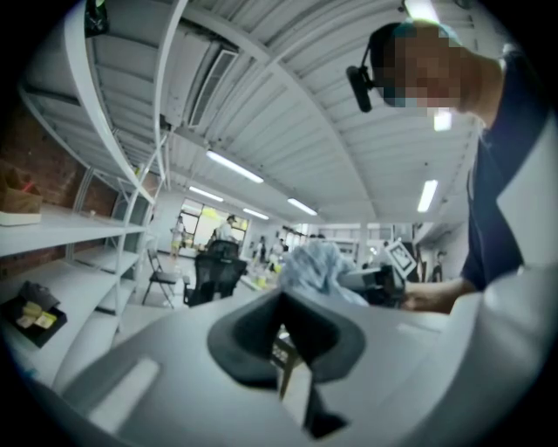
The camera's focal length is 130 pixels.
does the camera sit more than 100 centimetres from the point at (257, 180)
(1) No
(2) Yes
2
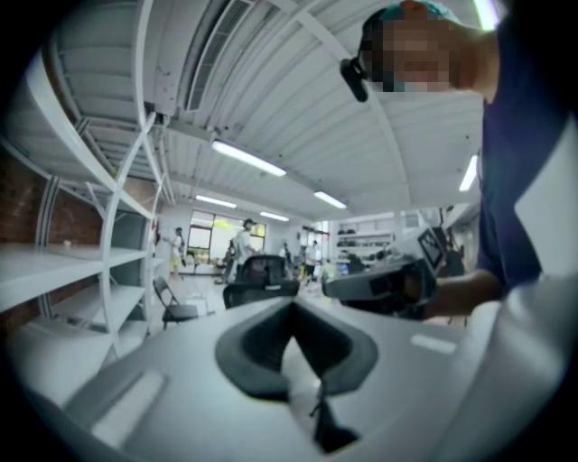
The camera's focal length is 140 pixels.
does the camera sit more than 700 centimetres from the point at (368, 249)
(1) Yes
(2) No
2
